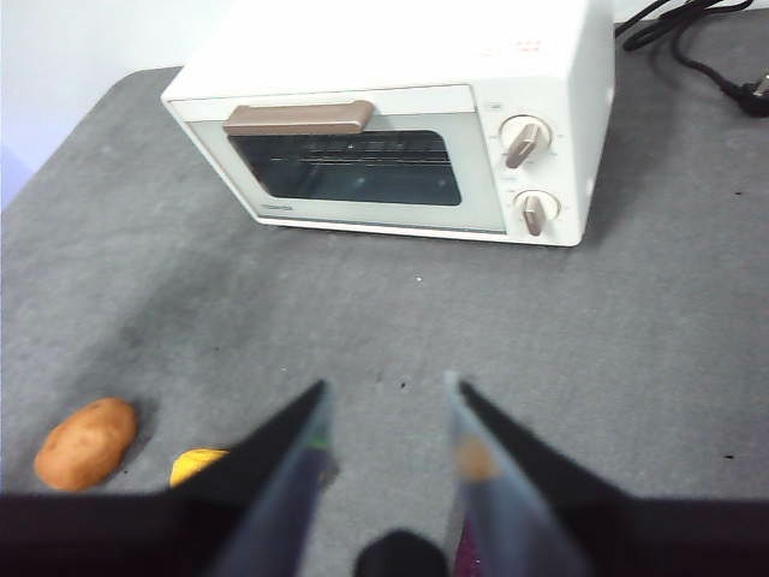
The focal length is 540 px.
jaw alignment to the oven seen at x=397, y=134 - 0.3 centimeters to the right, then 2.9 centimeters up
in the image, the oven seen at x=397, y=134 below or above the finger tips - above
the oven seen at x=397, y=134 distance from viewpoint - 43.8 centimeters
